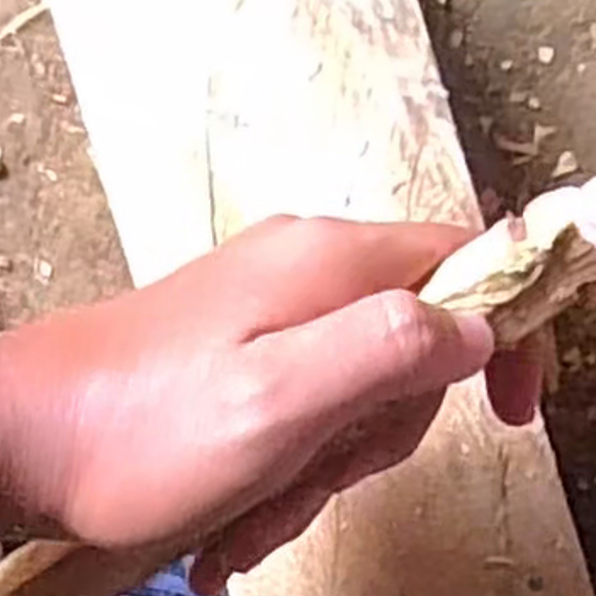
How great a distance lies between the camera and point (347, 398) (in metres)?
0.226

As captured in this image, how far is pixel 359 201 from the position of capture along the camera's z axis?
36.9 cm

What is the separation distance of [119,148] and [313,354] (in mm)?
178

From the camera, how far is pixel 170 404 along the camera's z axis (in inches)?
9.04

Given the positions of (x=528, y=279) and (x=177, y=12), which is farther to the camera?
(x=177, y=12)

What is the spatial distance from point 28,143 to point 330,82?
201mm

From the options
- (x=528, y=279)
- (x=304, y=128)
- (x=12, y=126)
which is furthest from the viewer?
(x=12, y=126)

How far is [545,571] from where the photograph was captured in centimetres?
36.1

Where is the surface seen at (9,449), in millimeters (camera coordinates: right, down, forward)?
(-58, 30, 228)

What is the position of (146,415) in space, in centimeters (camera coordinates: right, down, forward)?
(-3.1, 2.4, 23.0)

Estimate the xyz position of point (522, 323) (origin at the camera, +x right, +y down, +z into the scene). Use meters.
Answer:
(0.052, 0.006, 0.259)

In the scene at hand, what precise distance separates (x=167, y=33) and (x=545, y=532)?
203 mm

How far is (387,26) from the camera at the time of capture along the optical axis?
37.2cm

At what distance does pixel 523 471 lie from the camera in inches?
14.21

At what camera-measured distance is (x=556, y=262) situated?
25.4 centimetres

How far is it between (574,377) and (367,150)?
178 millimetres

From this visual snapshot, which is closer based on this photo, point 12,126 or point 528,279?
point 528,279

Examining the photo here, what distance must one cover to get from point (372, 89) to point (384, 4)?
2.8cm

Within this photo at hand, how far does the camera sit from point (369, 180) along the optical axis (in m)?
0.369

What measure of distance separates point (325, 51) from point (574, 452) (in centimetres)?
22.2

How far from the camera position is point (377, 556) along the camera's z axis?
36.9cm

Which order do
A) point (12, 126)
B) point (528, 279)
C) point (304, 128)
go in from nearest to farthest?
point (528, 279) → point (304, 128) → point (12, 126)
